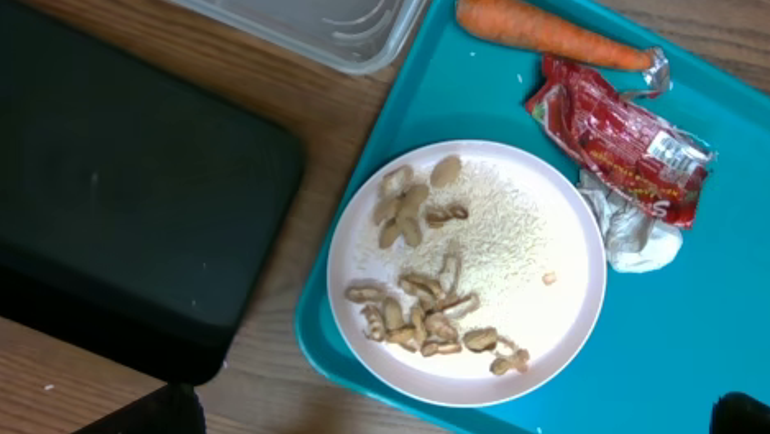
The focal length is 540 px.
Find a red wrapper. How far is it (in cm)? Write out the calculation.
Location: (623, 142)
Opposite edges: (543, 87), (699, 197)
Size in the image = sqrt((699 - 543)**2 + (197 - 87)**2) = 191 px
True size ~ 12.3 cm
Distance = focal length * true size / size in the image = 540 * 12.3 / 191 = 34.8 cm
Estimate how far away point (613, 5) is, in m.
0.345
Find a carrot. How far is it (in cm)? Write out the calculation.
Location: (506, 20)
Opposite edges: (457, 1), (628, 70)
Size in the image = sqrt((628 - 457)**2 + (70 - 1)**2) = 184 px
True size ~ 11.5 cm
Distance = focal length * true size / size in the image = 540 * 11.5 / 184 = 33.8 cm
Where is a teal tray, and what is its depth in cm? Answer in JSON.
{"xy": [713, 324], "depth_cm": 39.3}
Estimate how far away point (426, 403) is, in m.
0.389
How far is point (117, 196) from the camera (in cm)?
35.6
